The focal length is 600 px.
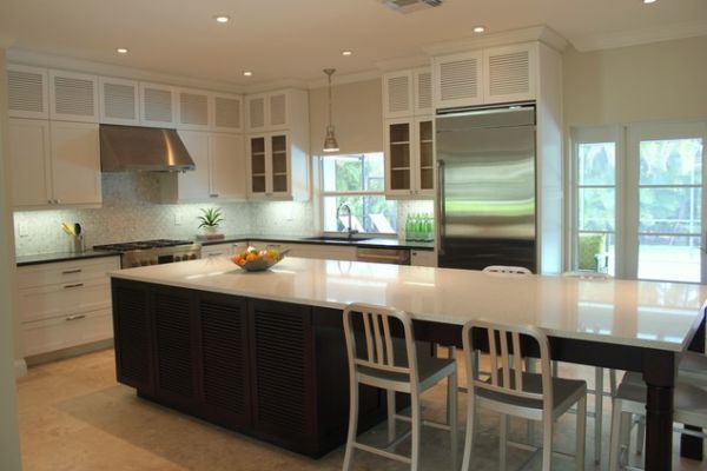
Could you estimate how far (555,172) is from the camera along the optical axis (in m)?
5.37

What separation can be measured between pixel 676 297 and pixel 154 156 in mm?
4923

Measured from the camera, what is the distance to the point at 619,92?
521cm

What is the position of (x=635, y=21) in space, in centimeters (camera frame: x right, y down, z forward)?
(221, -167, 472)

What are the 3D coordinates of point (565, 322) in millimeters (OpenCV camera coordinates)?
(871, 357, 2482)

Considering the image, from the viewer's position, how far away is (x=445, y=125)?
18.0 feet

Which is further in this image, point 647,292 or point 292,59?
point 292,59

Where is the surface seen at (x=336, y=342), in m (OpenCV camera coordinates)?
(-0.10, 0.59, 3.35)

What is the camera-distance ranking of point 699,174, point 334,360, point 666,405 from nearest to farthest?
point 666,405, point 334,360, point 699,174

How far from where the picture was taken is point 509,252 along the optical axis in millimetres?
5242

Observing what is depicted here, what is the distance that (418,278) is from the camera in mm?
3701

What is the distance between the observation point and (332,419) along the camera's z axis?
10.9 ft

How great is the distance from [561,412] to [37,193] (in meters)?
4.80

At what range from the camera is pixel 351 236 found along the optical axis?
7.03 metres

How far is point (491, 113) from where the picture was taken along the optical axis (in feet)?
17.1

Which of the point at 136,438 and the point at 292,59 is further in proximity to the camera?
the point at 292,59

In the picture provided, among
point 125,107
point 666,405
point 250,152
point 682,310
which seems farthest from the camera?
point 250,152

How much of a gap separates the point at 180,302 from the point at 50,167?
2.54 metres

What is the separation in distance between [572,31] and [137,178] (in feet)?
15.0

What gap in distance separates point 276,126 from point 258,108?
0.37 m

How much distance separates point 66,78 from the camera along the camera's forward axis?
5602 millimetres

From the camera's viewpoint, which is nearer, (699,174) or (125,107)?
(699,174)

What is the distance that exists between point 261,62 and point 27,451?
396 cm
